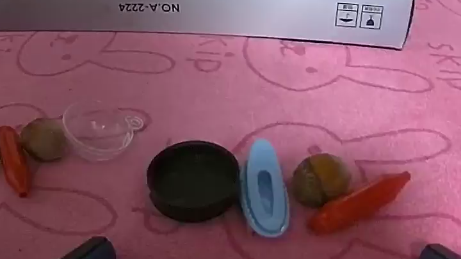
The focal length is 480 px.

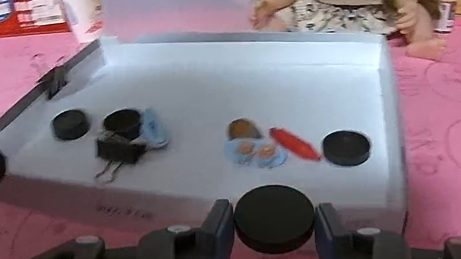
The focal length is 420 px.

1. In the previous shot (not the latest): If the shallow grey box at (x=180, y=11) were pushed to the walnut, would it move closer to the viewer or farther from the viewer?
closer
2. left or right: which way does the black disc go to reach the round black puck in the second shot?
right
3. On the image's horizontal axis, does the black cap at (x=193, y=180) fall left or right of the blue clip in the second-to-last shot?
left
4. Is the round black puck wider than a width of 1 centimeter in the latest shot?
yep
